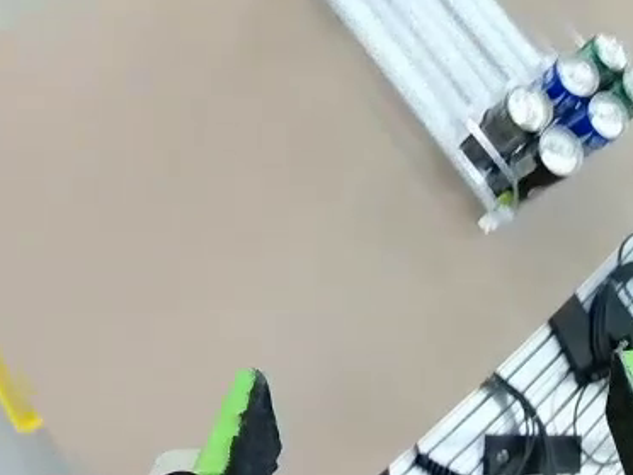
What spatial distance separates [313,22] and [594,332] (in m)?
0.58

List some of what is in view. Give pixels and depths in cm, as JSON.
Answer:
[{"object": "rack", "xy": [424, 16], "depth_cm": 72.0}]

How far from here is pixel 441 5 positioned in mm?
732

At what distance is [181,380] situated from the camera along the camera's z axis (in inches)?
21.68

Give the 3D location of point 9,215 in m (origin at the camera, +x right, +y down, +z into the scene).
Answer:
(-0.296, -0.016, 0.544)

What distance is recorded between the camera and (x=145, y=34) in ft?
2.04

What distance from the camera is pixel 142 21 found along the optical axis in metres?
0.62

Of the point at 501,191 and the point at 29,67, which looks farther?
the point at 501,191

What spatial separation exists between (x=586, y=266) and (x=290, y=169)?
0.37 metres

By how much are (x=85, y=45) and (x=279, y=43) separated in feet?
0.70

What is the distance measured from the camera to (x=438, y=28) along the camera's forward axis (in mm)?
721

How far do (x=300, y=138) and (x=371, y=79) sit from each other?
117 mm

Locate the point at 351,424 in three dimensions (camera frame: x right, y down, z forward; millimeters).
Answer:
(30, 181, 579)

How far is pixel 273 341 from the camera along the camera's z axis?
1.907 ft

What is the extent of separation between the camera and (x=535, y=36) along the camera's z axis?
770mm

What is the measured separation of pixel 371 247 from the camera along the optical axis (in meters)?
0.63

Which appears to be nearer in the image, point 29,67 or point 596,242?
point 29,67

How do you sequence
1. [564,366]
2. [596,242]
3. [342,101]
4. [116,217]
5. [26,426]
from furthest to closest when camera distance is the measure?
[26,426], [564,366], [596,242], [342,101], [116,217]
